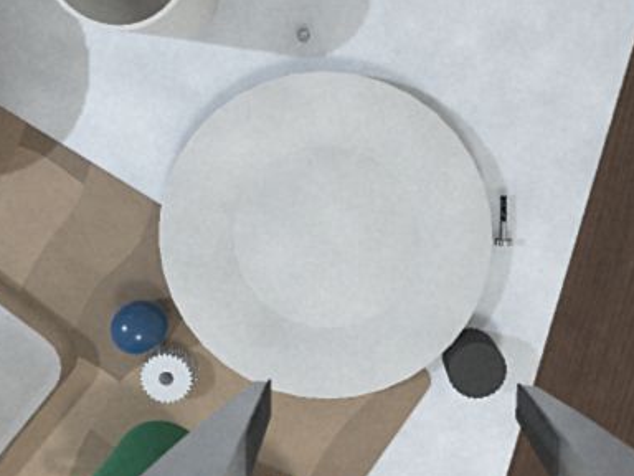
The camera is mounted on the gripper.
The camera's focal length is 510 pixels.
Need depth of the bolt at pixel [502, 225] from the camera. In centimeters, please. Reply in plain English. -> 39.6 centimetres from the camera.
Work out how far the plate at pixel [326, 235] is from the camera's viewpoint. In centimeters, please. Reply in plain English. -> About 41.3 centimetres.
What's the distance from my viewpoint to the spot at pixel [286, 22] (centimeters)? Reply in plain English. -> That's 38.8 centimetres.
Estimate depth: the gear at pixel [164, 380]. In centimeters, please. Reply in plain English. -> That's 44.2 centimetres.
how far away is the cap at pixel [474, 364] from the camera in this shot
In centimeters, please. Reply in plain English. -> Close to 39.9 centimetres.
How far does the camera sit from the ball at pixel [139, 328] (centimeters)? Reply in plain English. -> Its depth is about 40.3 centimetres.
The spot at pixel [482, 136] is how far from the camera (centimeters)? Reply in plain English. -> I'd estimate 39.3 centimetres.
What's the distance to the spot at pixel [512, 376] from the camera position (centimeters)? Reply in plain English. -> That's 43.2 centimetres.
